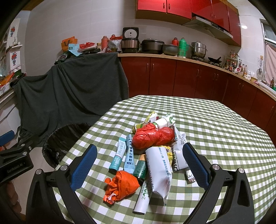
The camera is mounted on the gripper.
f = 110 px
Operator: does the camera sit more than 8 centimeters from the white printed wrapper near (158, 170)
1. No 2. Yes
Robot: 2
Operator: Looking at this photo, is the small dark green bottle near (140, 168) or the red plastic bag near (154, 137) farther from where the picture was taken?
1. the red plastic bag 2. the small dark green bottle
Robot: 1
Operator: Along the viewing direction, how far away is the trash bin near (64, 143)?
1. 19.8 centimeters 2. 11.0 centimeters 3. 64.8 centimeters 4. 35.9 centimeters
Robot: 4
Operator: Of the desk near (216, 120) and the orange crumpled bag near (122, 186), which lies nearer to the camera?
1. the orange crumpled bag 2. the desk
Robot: 1
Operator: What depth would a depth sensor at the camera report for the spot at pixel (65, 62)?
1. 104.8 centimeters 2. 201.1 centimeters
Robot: 1
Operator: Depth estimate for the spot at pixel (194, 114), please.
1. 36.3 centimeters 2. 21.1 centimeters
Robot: 1
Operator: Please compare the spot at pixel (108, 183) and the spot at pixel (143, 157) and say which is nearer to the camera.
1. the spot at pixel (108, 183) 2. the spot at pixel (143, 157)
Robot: 1
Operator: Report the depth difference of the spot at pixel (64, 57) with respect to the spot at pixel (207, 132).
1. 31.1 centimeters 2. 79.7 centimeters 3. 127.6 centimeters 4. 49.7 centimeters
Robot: 2
